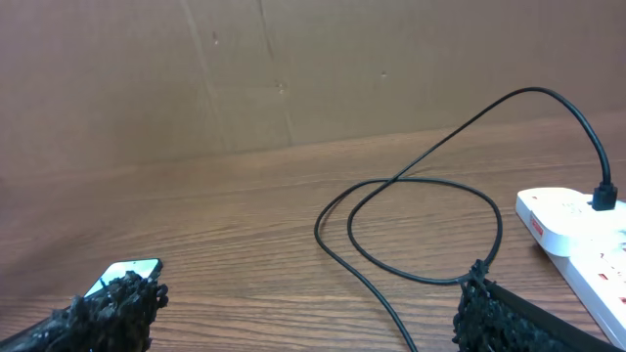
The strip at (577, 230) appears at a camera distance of 0.255 m.
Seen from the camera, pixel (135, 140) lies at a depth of 0.713 m.
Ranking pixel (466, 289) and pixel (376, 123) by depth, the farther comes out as pixel (376, 123).
